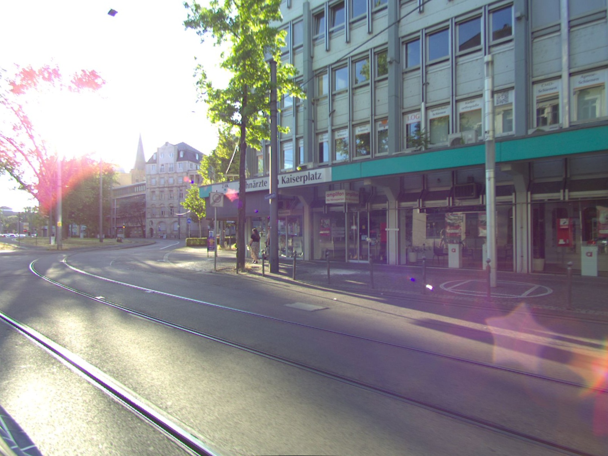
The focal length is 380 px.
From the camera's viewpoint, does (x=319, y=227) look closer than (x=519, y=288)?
No

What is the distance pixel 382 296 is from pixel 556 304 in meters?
4.01

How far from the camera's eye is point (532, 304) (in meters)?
8.77

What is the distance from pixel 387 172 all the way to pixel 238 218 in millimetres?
8551

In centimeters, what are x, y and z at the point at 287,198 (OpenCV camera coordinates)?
(-75, -133, 1749)

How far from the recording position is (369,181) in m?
13.6

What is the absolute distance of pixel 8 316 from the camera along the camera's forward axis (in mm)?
7438

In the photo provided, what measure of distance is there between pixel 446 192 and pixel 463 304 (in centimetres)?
656

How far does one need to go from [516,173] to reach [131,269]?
731 inches

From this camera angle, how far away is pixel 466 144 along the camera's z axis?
42.1 feet

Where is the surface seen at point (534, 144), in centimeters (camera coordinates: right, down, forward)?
(611, -214, 1014)

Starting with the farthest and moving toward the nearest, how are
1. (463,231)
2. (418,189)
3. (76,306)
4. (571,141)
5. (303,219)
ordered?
(303,219) → (418,189) → (463,231) → (571,141) → (76,306)

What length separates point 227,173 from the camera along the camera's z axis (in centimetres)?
3407

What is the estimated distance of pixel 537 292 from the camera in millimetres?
10325

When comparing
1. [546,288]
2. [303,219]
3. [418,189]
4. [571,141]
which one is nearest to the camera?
[571,141]

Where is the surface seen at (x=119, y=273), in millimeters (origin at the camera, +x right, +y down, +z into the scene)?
(-8863, 2097, 18062)

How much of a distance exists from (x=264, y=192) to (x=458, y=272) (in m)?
8.64

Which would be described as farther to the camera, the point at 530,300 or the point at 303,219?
the point at 303,219

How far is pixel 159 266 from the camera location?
75.9 feet

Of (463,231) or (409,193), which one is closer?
(463,231)

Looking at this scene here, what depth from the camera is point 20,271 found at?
61.6 feet

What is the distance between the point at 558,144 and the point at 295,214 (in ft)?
39.1

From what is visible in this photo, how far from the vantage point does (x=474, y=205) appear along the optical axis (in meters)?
13.2
